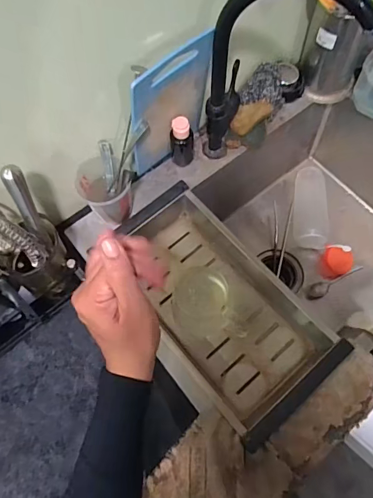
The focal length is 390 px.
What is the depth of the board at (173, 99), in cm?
59.8
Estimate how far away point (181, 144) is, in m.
0.643
